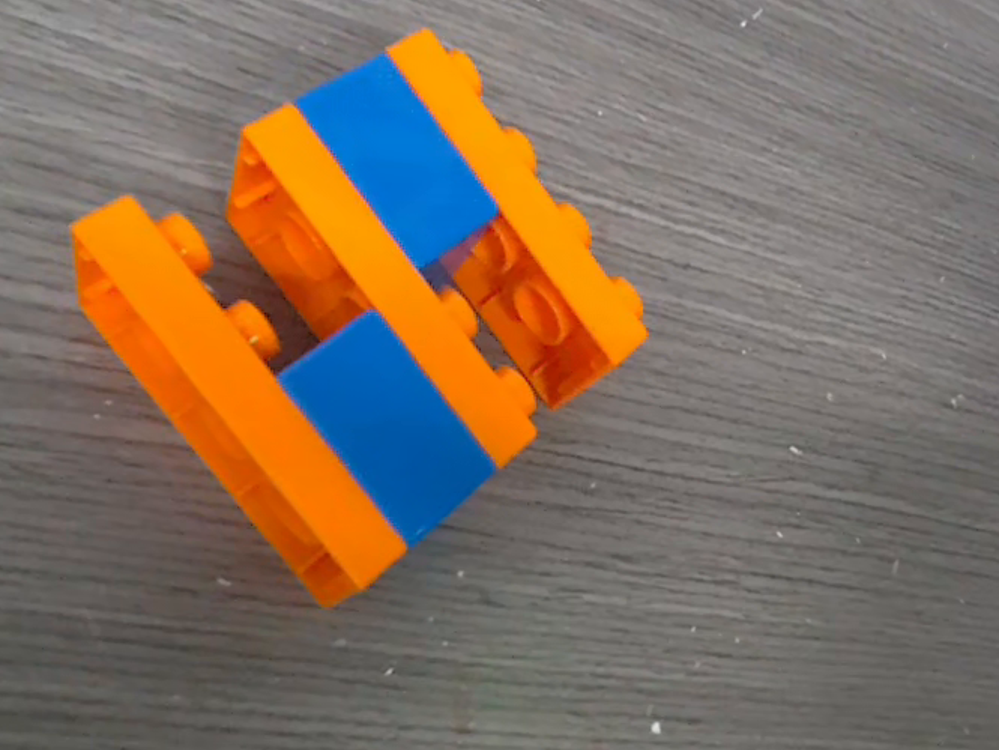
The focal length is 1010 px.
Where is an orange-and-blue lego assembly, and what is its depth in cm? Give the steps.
Location: (394, 214)
Endpoints: (242, 141), (498, 468)
Span in the image = sqrt((498 - 242)^2 + (468 - 141)^2) = 415 px
Actual span: about 6.3 cm
Depth = focal length * actual span / span in the image = 1010 * 6.3 / 415 = 15.3 cm
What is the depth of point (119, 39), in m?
0.181
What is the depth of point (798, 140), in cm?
25.5
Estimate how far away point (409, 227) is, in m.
0.167
